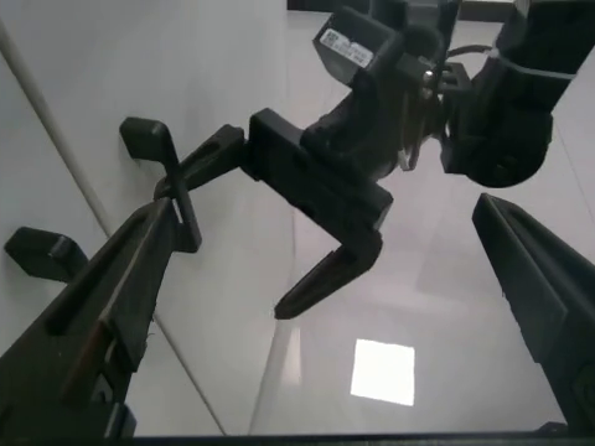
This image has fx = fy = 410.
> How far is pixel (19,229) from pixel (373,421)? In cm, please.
70.2 cm
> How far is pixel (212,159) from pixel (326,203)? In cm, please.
7.4 cm
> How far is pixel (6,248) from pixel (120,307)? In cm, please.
11.1 cm
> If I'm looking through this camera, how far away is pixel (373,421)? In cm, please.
71.6 cm
